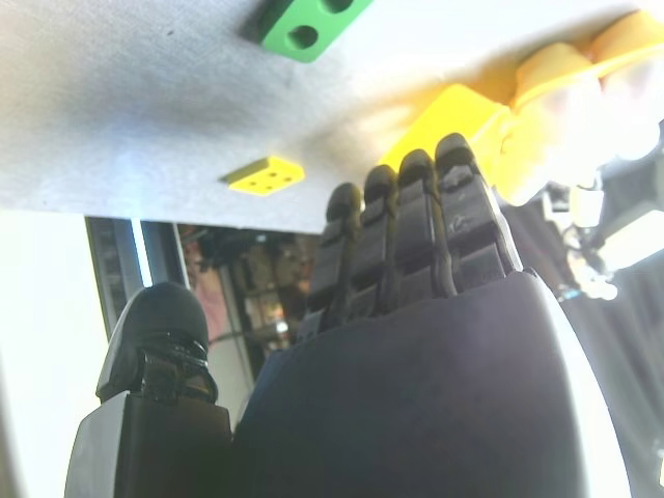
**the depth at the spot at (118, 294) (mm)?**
roughly 378 mm

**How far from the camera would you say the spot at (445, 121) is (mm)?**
roughly 190 mm

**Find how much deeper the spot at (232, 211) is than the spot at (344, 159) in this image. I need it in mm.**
roughly 44 mm

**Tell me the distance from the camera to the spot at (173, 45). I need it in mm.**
roughly 122 mm

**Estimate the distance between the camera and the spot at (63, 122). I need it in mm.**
roughly 144 mm

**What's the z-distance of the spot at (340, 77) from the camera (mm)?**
roughly 167 mm

